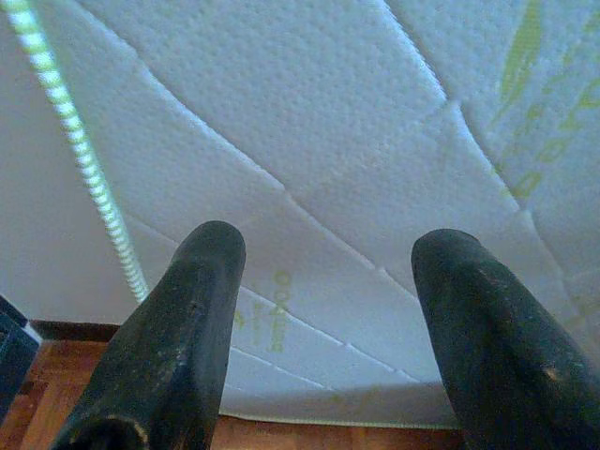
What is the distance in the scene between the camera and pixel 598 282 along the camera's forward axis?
0.935ft

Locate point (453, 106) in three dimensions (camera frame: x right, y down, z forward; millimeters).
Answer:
(67, -54, 168)

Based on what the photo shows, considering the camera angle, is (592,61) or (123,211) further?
(123,211)

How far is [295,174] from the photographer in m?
0.201

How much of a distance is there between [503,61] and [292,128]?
0.093 meters

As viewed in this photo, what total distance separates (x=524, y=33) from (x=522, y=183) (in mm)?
87

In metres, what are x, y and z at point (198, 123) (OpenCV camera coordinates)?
(-0.049, -0.049, 0.177)

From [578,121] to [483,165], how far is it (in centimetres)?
4.4

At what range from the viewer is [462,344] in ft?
0.247

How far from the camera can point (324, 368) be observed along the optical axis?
0.442 meters

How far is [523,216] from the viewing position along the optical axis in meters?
0.225

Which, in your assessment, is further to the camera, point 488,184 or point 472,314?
point 488,184

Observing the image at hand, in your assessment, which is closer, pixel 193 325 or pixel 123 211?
pixel 193 325

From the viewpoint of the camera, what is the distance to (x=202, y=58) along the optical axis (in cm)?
15.3

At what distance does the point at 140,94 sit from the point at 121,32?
27 millimetres

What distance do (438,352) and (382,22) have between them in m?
0.119

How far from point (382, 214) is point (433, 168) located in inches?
1.66

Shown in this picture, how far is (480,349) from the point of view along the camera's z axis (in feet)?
0.223

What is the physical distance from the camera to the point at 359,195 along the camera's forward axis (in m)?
0.213

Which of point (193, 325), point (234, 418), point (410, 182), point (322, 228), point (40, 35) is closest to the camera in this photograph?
point (193, 325)

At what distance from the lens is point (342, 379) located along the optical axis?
0.473 metres

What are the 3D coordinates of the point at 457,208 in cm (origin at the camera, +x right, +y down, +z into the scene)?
(9.1, -1.1, 22.1)

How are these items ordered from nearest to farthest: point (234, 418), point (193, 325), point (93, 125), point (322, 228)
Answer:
1. point (193, 325)
2. point (93, 125)
3. point (322, 228)
4. point (234, 418)
